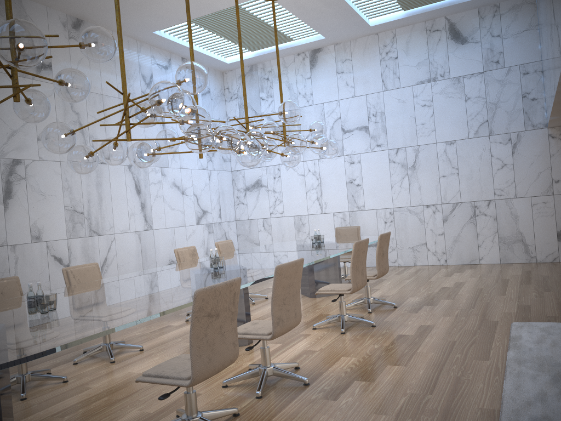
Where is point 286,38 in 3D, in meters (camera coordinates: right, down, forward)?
(0.14, -3.71, 10.50)

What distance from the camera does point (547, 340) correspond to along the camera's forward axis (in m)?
4.39

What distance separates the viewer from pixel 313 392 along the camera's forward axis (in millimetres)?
3720

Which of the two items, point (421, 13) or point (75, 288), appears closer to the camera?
point (75, 288)

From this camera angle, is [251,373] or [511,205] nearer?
[251,373]

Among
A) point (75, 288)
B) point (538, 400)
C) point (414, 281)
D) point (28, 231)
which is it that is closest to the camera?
point (538, 400)

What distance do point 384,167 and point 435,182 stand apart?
1.12 metres

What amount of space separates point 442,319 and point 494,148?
511 centimetres

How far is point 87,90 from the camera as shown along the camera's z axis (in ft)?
13.2

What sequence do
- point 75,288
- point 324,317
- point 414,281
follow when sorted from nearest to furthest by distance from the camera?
point 75,288, point 324,317, point 414,281

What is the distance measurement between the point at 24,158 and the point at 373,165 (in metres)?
6.72

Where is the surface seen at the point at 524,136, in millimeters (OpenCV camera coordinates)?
(4603, -1393, 9184)

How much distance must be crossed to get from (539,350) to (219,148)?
3.38 m

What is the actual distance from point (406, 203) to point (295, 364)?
6.67 meters

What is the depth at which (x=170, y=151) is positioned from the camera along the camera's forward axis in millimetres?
5701

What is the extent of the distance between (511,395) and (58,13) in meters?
8.33

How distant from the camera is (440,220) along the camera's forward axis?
995cm

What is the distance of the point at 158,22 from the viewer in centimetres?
882

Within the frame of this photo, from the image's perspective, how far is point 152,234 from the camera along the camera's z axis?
9.54m

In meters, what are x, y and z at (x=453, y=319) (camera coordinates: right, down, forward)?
(1.98, 1.24, 5.54)

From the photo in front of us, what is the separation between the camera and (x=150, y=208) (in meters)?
9.55

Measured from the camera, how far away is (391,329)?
17.5ft

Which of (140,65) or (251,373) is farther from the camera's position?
(140,65)
